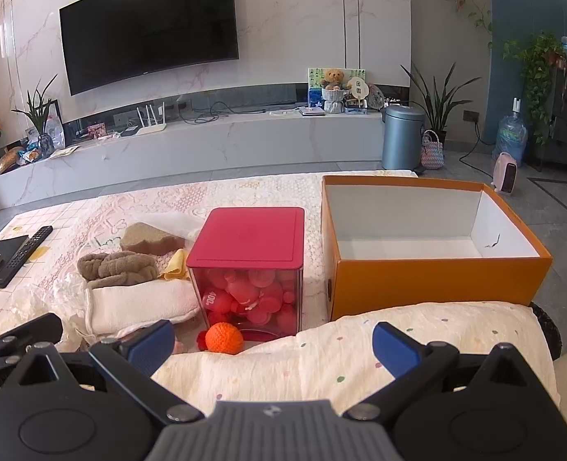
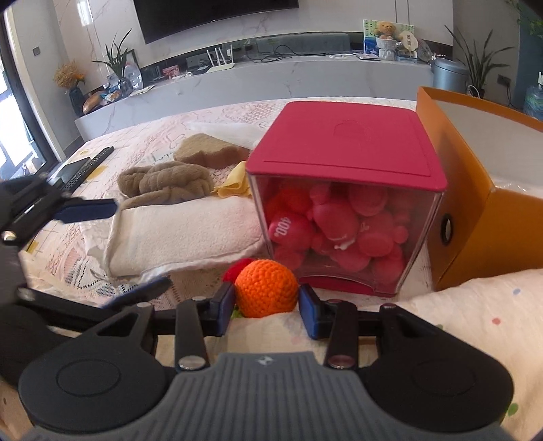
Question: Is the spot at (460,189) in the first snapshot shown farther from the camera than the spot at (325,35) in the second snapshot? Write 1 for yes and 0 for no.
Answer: 0

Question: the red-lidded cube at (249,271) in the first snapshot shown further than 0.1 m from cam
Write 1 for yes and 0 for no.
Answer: 1

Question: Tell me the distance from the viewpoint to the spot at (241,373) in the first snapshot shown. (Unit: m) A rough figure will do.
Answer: 0.22 m

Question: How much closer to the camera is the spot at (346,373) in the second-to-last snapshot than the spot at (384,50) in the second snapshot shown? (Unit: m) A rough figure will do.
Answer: 1.09 m

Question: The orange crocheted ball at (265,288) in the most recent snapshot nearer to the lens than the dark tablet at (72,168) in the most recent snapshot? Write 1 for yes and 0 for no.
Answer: 1

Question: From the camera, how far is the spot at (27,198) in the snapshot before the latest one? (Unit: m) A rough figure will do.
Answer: 1.82 m

